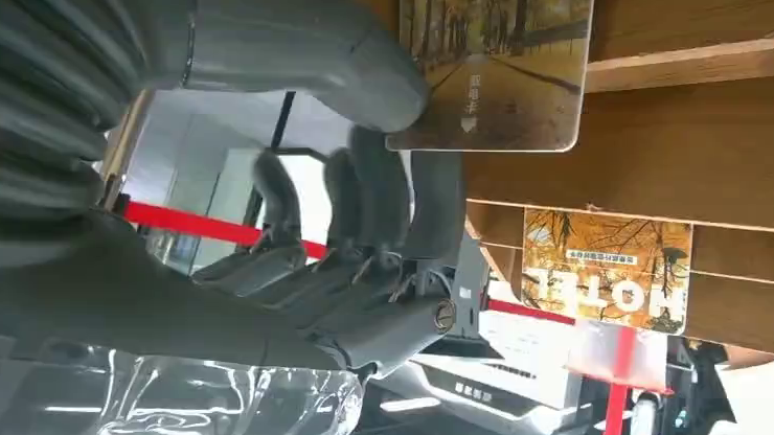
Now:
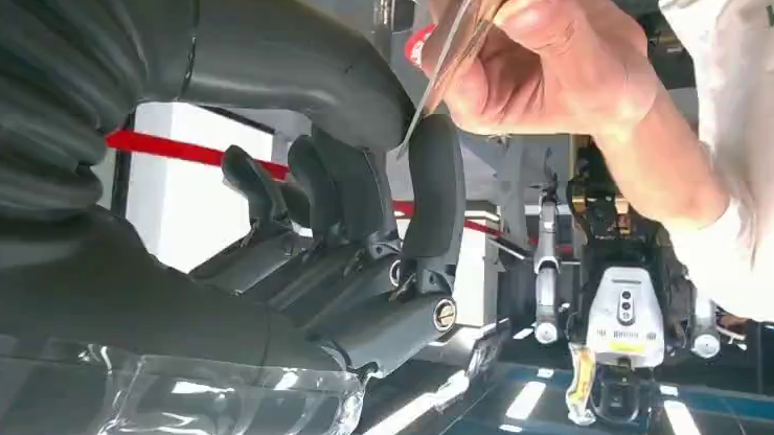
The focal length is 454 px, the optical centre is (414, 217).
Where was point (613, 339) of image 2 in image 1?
out of view
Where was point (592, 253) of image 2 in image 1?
[702, 393]
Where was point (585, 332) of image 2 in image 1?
out of view
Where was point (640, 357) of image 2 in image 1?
out of view
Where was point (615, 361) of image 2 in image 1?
out of view
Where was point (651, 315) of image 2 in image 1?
out of view
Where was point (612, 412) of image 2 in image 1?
out of view
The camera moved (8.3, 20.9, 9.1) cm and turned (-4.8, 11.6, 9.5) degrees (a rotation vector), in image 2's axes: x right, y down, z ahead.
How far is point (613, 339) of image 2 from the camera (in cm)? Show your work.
In image 1: out of view, so can't triangulate
Depth by eye ≈ 164.2 cm
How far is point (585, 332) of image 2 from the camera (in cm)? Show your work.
In image 1: out of view, so can't triangulate
Depth by eye ≈ 169.5 cm
